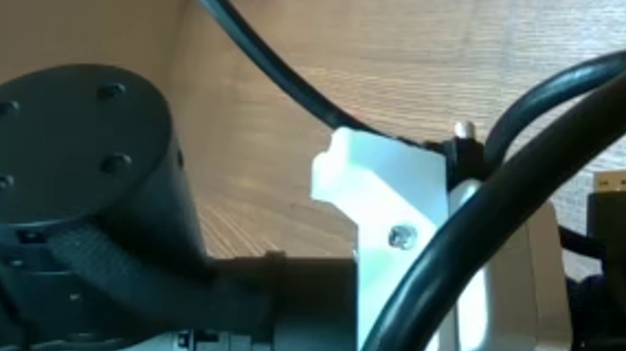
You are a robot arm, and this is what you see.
Depth-wise, the point at <80, 262> exceeds the point at <512, 334> by 2.3 cm.
The actual distance between the point at <207, 152> and the point at <203, 306> is close to 59.7 cm.
Depth comparison of the point at <181, 16> and the point at <137, 163>: the farther is the point at <181, 16>.
Measured from the camera, the farther of the point at <207, 152> and the point at <203, 306> is the point at <207, 152>.
